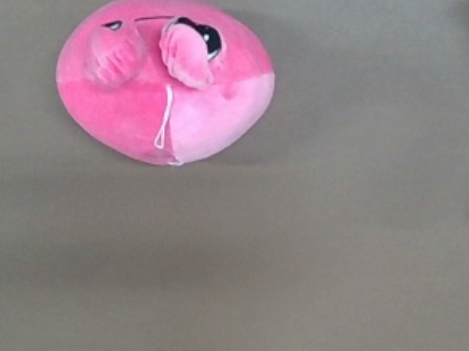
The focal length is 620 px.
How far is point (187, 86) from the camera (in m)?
0.48
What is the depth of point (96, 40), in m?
0.43
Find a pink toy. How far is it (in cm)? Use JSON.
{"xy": [165, 77], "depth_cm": 47.8}
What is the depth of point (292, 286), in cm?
66.9
